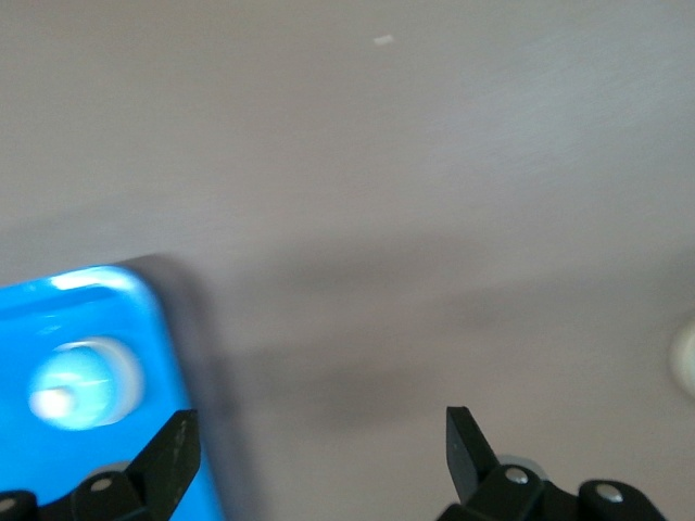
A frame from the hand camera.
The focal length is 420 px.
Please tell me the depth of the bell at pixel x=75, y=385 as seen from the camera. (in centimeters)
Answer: 27.4
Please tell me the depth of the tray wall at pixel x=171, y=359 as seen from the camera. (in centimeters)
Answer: 27.7
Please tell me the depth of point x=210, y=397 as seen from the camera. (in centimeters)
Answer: 29.5
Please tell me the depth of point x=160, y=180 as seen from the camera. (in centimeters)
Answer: 27.6
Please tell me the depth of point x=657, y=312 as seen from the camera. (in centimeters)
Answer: 23.4
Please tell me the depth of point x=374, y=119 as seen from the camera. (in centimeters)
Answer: 24.7
